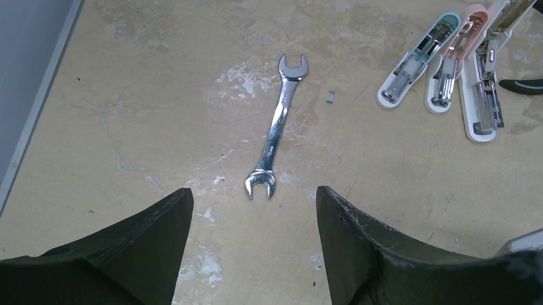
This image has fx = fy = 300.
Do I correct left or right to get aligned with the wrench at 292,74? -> right
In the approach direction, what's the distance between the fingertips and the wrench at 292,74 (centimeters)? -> roughly 20.7 cm
